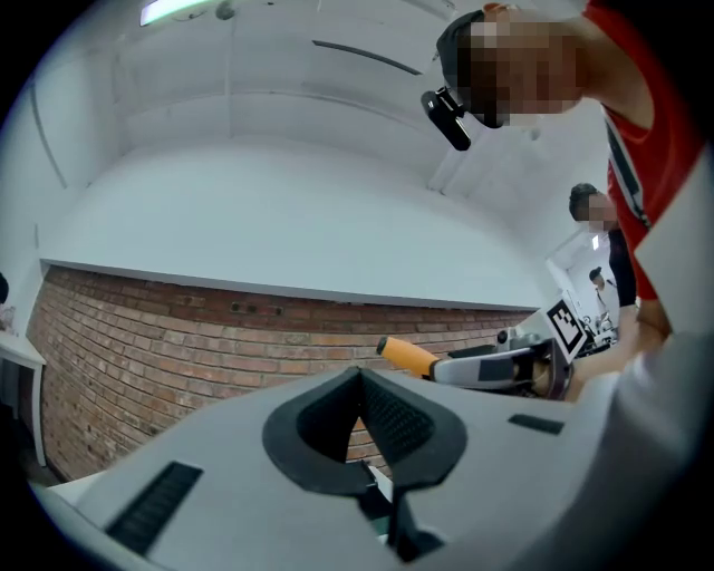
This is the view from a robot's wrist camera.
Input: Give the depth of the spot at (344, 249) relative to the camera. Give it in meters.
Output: about 0.814 m
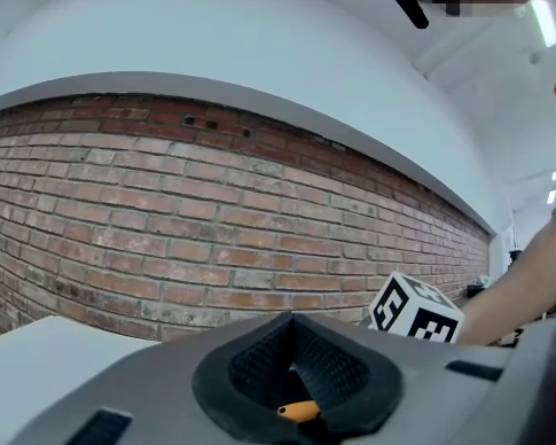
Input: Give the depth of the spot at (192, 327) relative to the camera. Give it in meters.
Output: about 0.415 m
